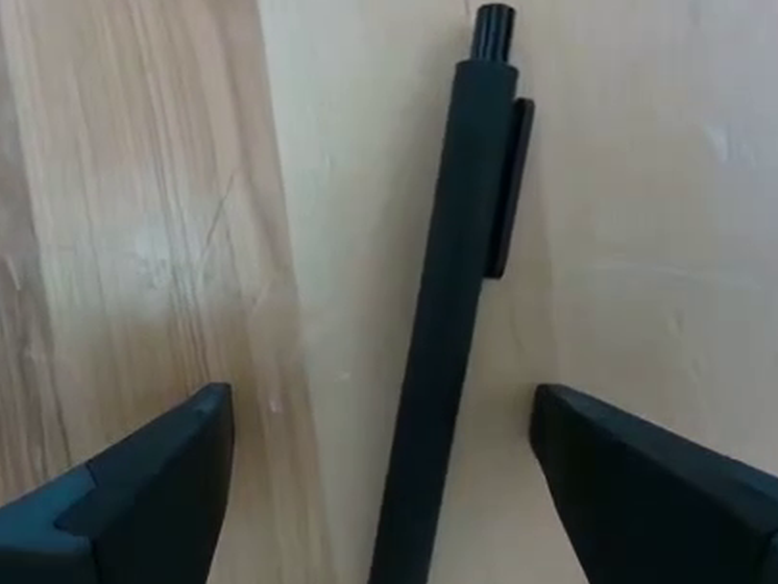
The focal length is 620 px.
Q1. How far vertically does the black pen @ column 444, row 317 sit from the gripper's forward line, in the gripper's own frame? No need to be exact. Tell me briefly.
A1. About 2 cm up.

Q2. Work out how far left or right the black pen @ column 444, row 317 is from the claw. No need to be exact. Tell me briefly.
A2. Estimate: 1 cm to the right.

